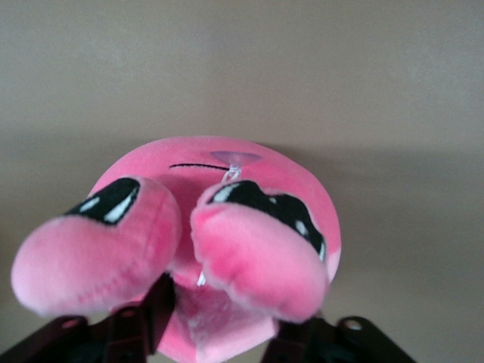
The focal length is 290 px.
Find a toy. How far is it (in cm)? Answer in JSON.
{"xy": [221, 213], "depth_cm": 9.9}
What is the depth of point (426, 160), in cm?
24.9
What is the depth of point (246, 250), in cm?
9.5
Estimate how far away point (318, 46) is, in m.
0.232
